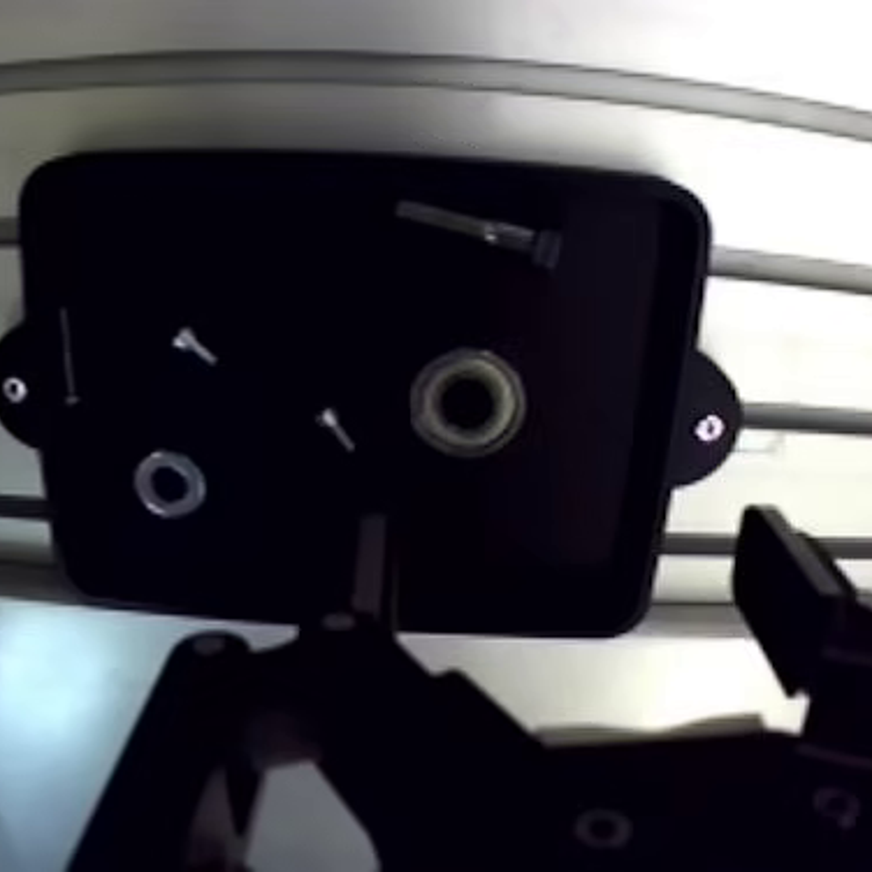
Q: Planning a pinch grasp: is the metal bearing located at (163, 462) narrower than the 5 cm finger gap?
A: yes
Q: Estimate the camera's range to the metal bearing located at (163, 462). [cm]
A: ~27.9 cm
